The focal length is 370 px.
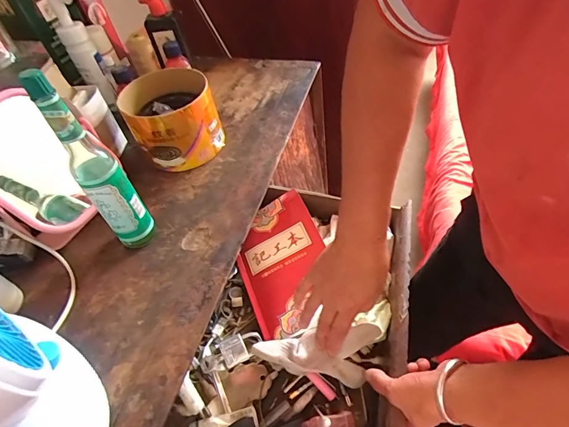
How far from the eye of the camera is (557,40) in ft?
0.64

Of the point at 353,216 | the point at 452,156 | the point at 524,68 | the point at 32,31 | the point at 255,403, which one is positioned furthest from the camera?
the point at 452,156

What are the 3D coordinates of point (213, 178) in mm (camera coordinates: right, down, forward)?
(-112, -56, 595)

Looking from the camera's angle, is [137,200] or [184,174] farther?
[184,174]

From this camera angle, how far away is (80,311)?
18.33 inches

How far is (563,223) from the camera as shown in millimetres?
230

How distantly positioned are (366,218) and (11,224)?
445 mm

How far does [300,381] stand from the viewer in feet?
1.64

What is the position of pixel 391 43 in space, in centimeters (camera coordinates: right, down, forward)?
(10.7, -16.9, 36.1)

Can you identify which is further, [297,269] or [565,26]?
[297,269]

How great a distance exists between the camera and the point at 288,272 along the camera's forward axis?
0.56m

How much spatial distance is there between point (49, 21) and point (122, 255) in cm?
42.0

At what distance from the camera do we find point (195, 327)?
0.43 m

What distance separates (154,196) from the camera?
58.4 centimetres

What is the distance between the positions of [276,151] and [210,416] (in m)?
0.40

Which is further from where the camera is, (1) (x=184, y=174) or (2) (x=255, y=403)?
(1) (x=184, y=174)

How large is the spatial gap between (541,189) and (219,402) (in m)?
0.45

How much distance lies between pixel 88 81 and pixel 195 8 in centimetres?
55.9

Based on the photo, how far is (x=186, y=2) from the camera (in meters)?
1.04

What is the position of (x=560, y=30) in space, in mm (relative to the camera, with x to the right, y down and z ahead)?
(149, -99, 191)

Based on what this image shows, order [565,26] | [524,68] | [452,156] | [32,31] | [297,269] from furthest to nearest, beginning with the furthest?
[452,156], [32,31], [297,269], [524,68], [565,26]

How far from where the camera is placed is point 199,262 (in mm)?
493
